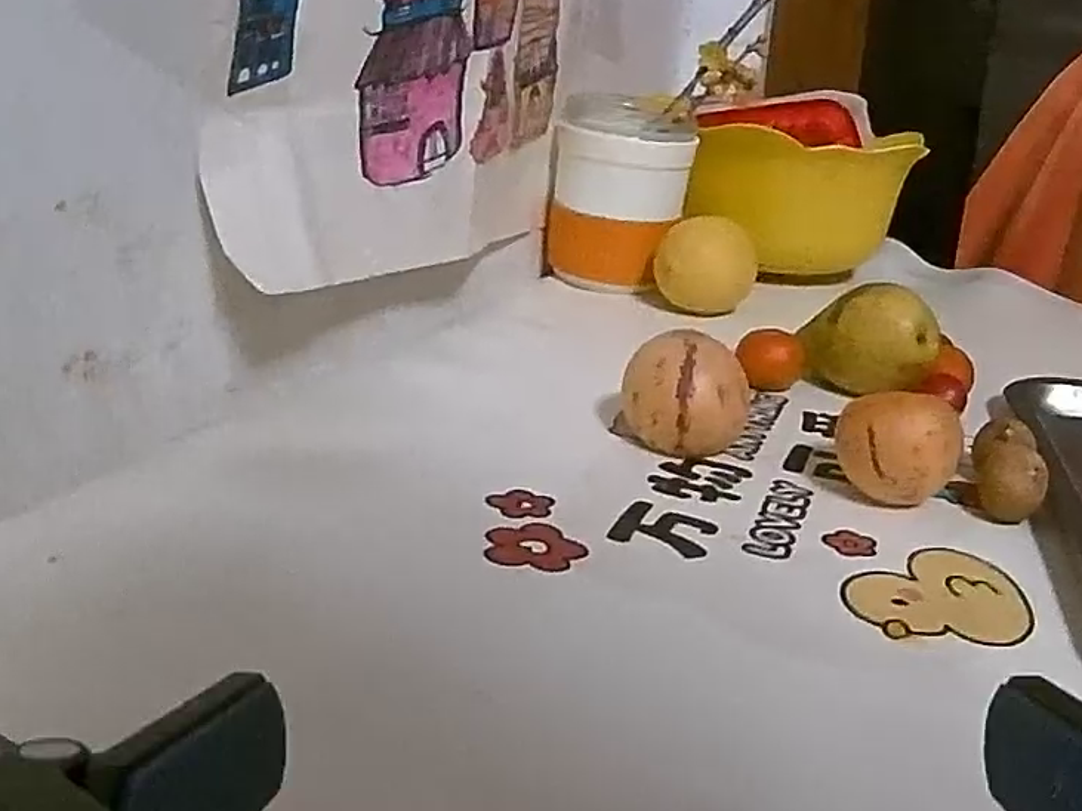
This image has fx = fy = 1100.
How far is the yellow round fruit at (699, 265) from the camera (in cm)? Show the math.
Physical size ≈ 5.8 cm
Edges: (653, 261), (757, 271)
Size in the image = √((757 - 653)² + (271 - 261)²) = 104 px
Depth = focal length × physical size / size in the image = 1100 × 5.8 / 104 = 61.3 cm
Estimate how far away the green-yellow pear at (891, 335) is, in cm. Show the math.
Physical size ≈ 6.5 cm
Edges: (804, 348), (941, 328)
Size in the image = √((941 - 804)² + (348 - 328)²) = 138 px
Depth = focal length × physical size / size in the image = 1100 × 6.5 / 138 = 51.8 cm
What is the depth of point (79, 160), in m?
0.29
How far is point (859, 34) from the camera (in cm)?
82.6
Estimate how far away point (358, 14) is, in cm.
40.5
